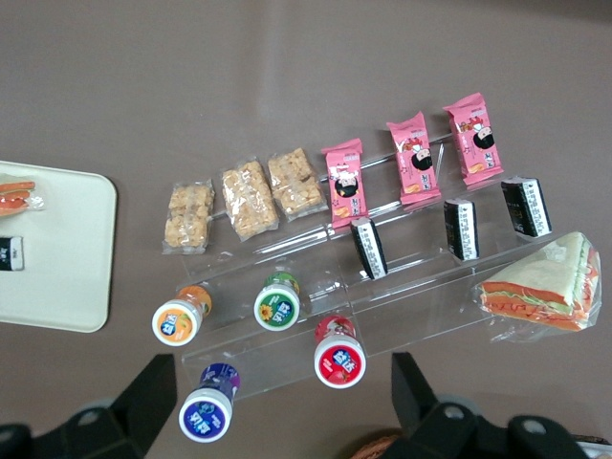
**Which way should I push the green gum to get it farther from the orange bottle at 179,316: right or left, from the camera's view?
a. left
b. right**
b. right

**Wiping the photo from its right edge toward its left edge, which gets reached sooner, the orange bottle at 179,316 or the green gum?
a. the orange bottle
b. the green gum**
b. the green gum

